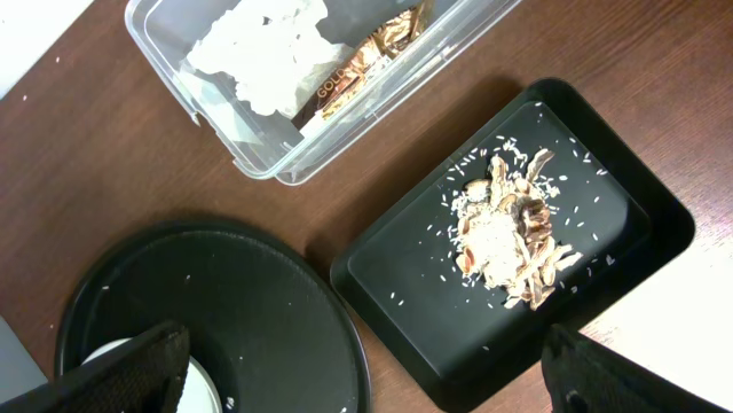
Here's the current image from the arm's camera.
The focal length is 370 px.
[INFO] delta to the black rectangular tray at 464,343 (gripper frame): 10 centimetres right, 21 centimetres down and 21 centimetres forward.
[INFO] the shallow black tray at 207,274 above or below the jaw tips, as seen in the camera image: Above.
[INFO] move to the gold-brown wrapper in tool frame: 3 centimetres right, 7 centimetres up and 30 centimetres forward.
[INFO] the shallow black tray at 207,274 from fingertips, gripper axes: 17 centimetres left, 17 centimetres down and 26 centimetres forward.
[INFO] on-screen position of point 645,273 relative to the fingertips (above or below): Above.
